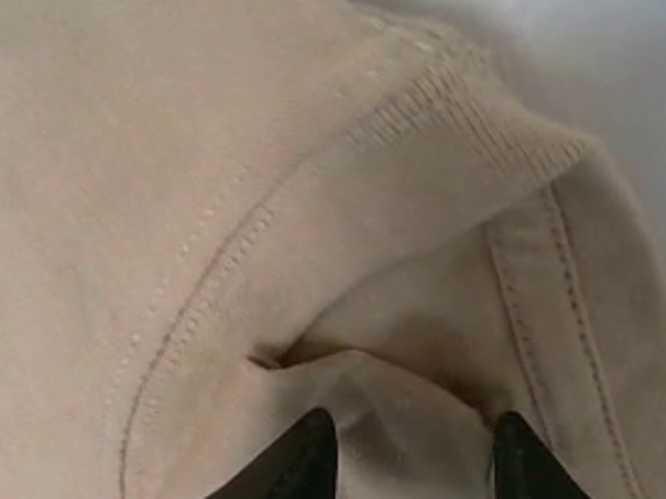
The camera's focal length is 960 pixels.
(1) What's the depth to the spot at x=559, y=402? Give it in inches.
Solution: Depth: 5.8 inches.
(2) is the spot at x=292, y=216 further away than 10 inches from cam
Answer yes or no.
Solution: no
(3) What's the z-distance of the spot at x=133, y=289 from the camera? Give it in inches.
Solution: Maybe 5.7 inches.
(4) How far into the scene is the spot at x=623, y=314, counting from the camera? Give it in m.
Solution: That's 0.137 meters.
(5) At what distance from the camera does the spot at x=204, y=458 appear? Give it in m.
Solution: About 0.160 meters.
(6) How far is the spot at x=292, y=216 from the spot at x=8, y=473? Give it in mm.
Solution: Looks like 79 millimeters.
